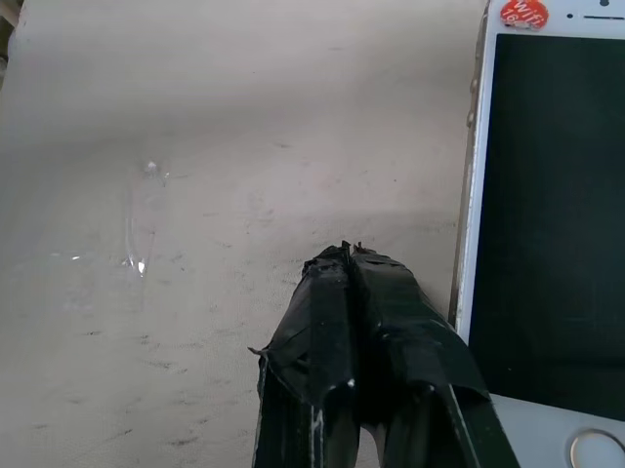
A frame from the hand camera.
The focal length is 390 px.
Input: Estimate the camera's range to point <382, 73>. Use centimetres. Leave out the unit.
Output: 12
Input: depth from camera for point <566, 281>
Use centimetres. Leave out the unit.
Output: 8
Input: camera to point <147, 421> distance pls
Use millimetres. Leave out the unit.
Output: 96
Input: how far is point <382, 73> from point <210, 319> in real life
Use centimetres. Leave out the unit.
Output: 9
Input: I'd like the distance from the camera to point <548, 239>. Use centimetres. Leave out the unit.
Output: 8
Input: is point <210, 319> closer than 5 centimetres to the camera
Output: No
